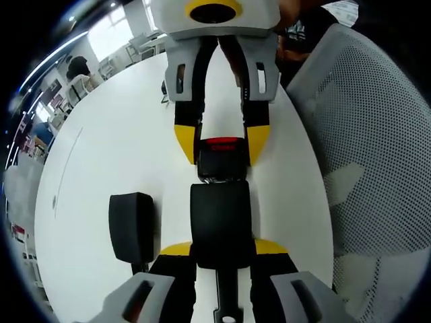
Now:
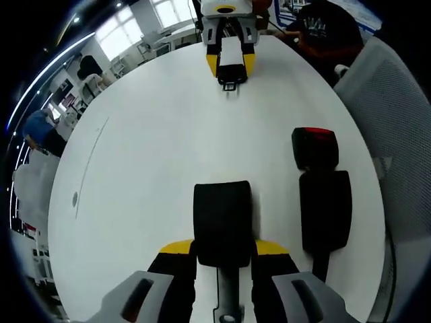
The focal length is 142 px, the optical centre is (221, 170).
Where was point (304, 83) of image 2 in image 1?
hidden
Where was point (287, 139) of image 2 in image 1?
hidden
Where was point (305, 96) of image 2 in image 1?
hidden
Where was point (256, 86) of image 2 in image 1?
hidden
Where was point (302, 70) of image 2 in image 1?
hidden
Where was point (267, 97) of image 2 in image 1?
hidden
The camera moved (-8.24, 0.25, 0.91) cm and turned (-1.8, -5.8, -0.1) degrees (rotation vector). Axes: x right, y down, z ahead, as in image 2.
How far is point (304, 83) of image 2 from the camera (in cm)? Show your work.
Same point in image 1: hidden, so can't triangulate
Depth by eye ≈ 19.9 cm
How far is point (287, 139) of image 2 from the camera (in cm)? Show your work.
Same point in image 1: hidden, so can't triangulate
Depth by eye ≈ 16.1 cm
